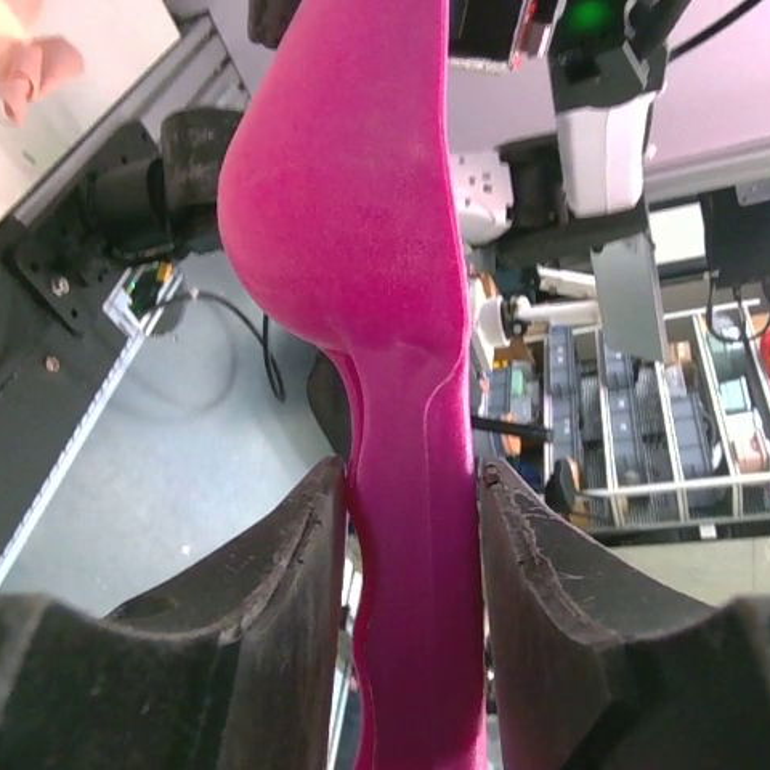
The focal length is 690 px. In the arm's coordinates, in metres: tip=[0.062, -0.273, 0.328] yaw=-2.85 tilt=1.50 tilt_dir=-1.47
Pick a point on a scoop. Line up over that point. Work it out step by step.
Scoop: pixel (336, 185)
Where the gripper would land: left of the picture
Error right in the picture ≈ -0.050 m, after correcting for the viewing angle (in raw pixels, the point is right of the landing spot)
Error up in the picture ≈ 0.036 m
Picture right, in the arm's axes = (cos(yaw), sin(yaw)) = (cos(-2.85), sin(-2.85)) = (-0.958, -0.287)
Picture up, in the arm's axes = (-sin(yaw), cos(yaw)) = (0.287, -0.958)
Move = error right × picture right + error up × picture up = -0.050 × (-0.958, -0.287) + 0.036 × (0.287, -0.958) = (0.058, -0.020) m
Target = tip + move = (0.062, -0.273) + (0.058, -0.020) = (0.120, -0.293) m
Length of the move = √(0.058² + (-0.020)²) = 0.061 m
Lined up already (within 0.02 m)? 0.061 ≥ 0.02, so no
